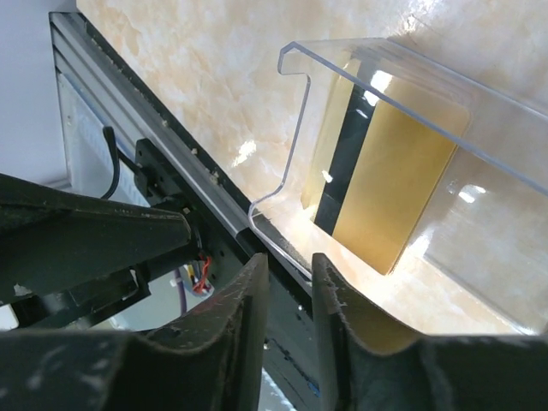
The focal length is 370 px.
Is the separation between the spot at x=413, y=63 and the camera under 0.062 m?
No

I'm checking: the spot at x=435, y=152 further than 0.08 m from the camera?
Yes

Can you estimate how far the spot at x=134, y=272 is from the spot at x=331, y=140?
0.206 m

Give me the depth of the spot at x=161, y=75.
0.325 m

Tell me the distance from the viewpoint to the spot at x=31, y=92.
0.507 m

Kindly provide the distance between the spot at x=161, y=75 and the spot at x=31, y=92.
0.290 m

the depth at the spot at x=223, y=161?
0.303 m

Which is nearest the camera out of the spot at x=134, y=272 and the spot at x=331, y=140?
The spot at x=331, y=140

